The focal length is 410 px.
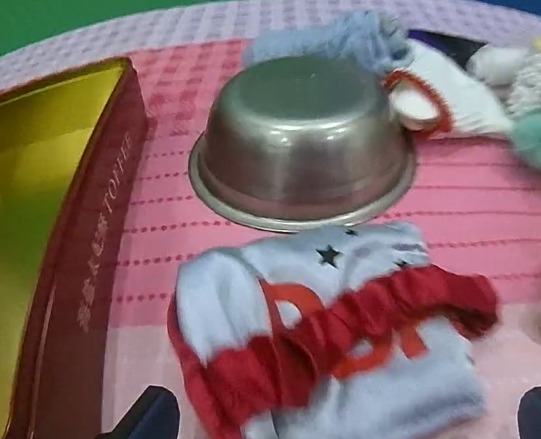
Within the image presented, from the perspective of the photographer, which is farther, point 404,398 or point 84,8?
point 84,8

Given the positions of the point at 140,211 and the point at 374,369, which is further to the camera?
the point at 140,211

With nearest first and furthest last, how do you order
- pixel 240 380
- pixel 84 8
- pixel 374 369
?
pixel 240 380
pixel 374 369
pixel 84 8

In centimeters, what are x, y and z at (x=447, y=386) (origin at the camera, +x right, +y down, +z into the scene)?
(5.3, 5.1, 10.7)

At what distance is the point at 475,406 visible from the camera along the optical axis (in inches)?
4.16

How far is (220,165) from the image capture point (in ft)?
0.627

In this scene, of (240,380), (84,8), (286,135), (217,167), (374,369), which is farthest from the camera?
(84,8)

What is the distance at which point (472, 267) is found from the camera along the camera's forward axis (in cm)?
16.1

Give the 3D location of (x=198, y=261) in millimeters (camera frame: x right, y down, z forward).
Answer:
(-22, 12, 120)

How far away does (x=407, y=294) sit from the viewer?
0.397 feet

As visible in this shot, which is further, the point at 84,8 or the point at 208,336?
the point at 84,8

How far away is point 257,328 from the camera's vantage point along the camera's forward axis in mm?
105

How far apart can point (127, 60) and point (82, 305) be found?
0.155 m

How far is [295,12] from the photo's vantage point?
0.402 m

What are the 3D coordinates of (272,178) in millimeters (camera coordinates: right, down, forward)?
(1, -18, 179)

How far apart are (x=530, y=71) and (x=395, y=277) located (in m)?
0.185

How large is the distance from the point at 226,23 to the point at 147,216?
0.285 metres

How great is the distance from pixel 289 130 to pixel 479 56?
16.3 cm

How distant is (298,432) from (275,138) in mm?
119

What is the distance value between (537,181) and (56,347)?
249mm

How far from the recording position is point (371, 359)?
114 mm

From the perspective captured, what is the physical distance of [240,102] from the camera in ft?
0.613

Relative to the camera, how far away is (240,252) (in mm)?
133
